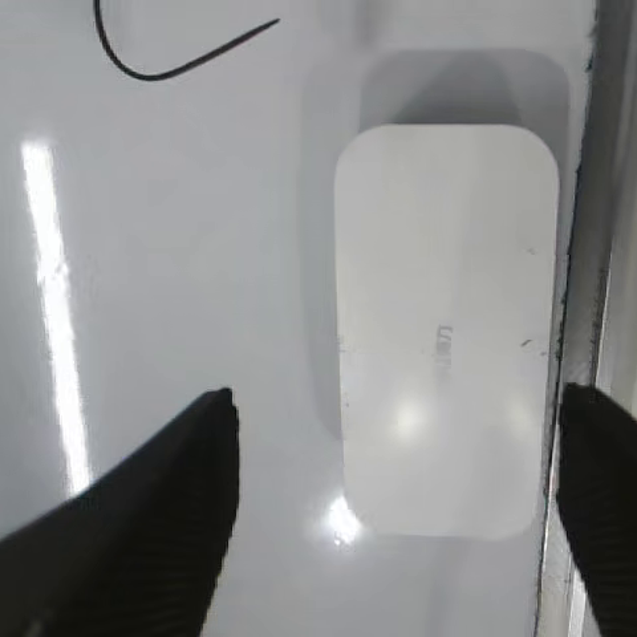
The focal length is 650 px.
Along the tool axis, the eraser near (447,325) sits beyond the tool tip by 0.070 metres.
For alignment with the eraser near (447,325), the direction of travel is right.
